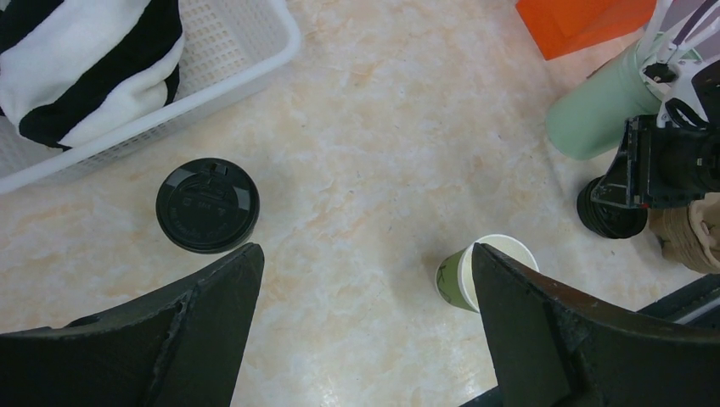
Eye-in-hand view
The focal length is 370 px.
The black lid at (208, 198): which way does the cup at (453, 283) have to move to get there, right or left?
Left
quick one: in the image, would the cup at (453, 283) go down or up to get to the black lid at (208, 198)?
Up
